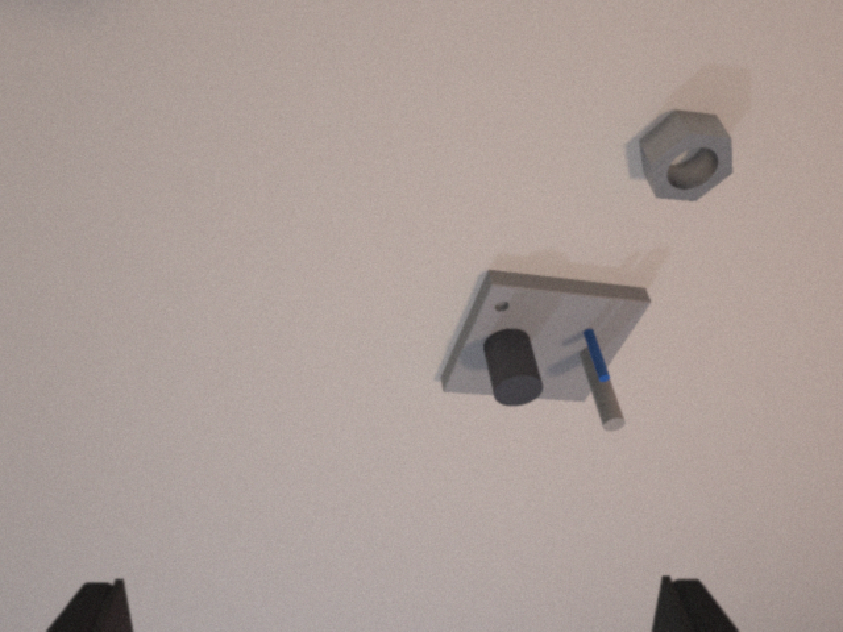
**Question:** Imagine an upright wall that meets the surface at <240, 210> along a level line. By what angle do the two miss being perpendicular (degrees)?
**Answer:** 0°

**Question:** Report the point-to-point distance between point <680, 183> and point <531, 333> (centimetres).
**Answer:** 10.6 cm

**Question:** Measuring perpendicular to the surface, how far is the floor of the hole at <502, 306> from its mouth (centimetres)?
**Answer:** 0.4 cm

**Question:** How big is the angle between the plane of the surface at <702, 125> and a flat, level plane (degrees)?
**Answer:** 90°

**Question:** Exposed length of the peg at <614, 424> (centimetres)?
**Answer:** 4.6 cm

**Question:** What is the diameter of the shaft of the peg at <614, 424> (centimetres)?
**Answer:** 1.1 cm

